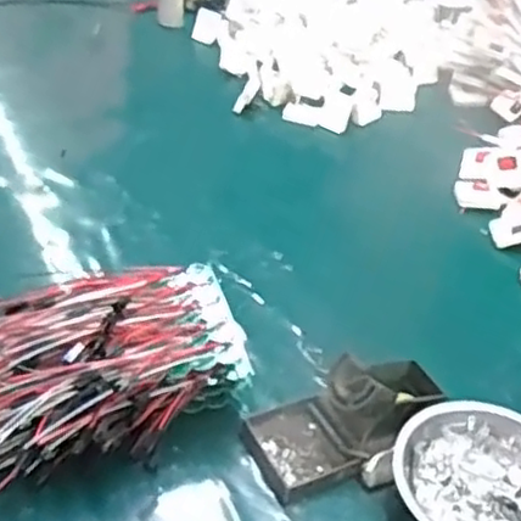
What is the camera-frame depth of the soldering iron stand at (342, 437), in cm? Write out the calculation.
Edge pixels: (260, 474), (421, 368)
Real size across the line of sight ≈ 14.0 cm
Apparent size = sqrt((421 - 260)^2 + (474 - 368)^2) = 193 px
Focal length ≈ 780 px
Depth = focal length * real size / apparent size = 780 * 14.0 / 193 = 56.6 cm
